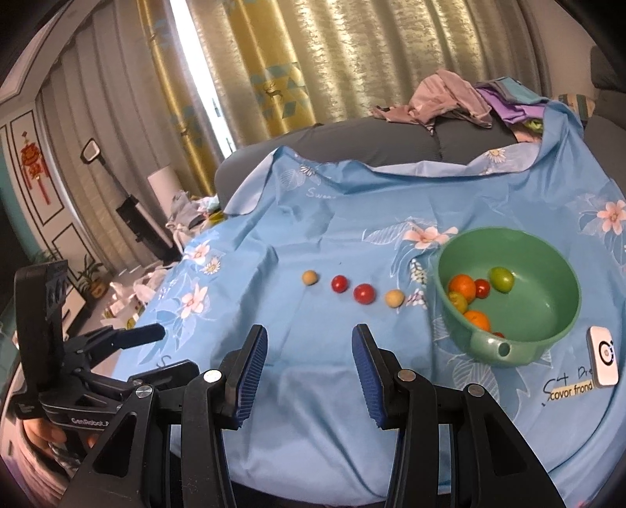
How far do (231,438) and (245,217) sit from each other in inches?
23.94

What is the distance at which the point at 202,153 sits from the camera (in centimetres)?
111.0

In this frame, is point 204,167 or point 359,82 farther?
point 204,167

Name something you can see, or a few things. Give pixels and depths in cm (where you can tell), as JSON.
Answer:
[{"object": "green bowl", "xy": [563, 331]}, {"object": "green fruit", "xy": [502, 279], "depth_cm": 26.3}]

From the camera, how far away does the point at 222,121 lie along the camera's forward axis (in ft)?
3.282

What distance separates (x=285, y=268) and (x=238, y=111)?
0.952 m

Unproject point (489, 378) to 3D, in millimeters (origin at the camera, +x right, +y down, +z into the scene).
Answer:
(198, 123, 193)

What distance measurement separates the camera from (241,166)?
2.478 ft

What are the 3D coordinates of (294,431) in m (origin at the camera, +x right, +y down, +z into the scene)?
(-0.018, 0.174, 0.215)

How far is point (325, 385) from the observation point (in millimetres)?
239

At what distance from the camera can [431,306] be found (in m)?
0.286

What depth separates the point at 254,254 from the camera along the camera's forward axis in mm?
503

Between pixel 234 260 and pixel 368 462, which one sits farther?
pixel 234 260

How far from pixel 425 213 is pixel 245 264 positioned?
404mm

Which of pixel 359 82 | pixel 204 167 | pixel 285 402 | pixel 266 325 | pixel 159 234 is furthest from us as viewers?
pixel 159 234

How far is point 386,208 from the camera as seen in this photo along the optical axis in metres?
0.546

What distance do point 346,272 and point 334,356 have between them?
0.165 meters

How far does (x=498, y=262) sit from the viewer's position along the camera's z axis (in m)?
0.287
